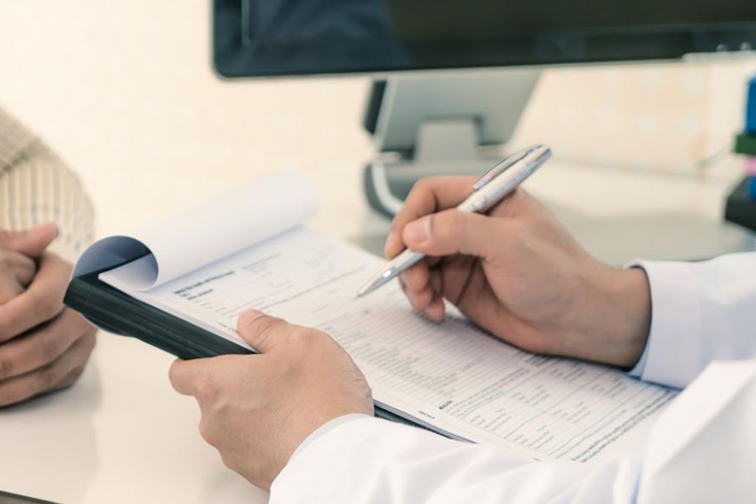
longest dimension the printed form 27.1 cm
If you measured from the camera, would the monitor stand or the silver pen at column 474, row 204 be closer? the silver pen
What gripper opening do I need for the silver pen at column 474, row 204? 1.1 cm
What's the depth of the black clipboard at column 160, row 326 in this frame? 76.3 cm
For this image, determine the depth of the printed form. 82.7 cm
